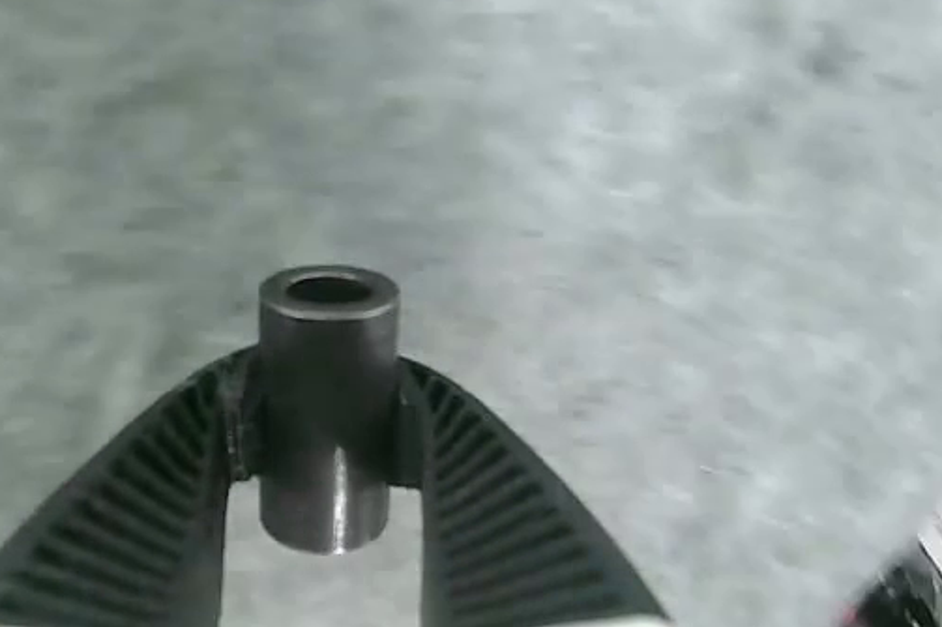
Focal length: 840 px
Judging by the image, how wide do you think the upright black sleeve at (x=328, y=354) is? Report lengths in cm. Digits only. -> 2.1
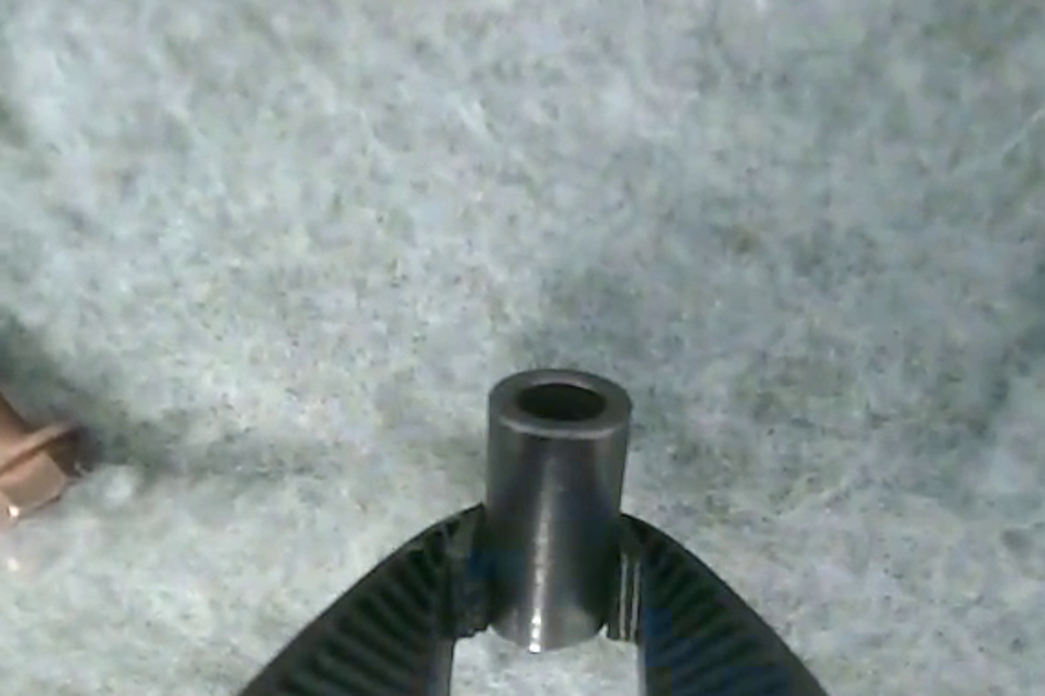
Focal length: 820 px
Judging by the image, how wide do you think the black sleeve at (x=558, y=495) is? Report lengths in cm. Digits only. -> 1.9
